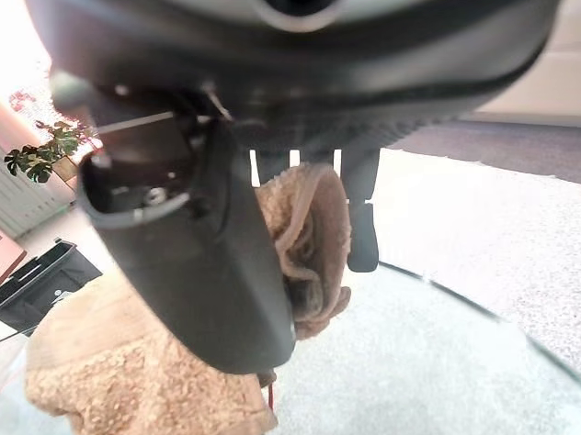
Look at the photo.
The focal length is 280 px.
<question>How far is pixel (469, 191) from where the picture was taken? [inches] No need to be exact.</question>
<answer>Close to 28 inches.</answer>
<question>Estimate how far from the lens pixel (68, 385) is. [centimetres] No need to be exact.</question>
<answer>Estimated at 11 centimetres.</answer>
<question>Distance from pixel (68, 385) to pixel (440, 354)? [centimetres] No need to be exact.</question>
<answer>I get 48 centimetres.</answer>
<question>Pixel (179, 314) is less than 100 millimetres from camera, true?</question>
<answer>Yes</answer>
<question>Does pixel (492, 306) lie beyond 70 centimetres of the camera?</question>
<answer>No</answer>
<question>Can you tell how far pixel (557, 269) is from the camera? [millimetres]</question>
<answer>455 millimetres, roughly.</answer>
